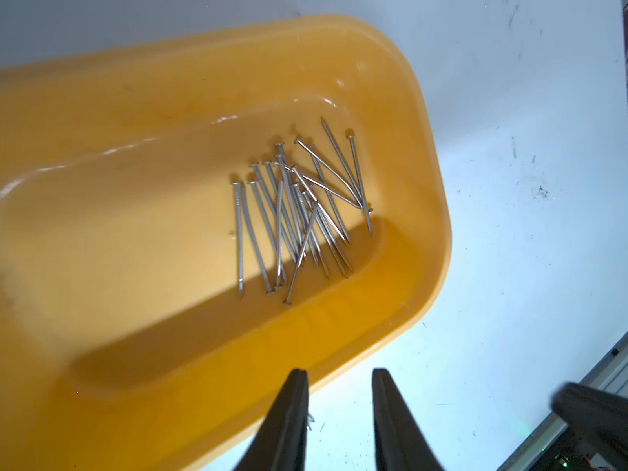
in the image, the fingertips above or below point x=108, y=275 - Below
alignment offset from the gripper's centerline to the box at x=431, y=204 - Right 5.6 centimeters; up 2.6 centimeters
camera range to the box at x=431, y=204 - 16.7 centimeters
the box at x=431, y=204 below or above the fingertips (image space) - Above
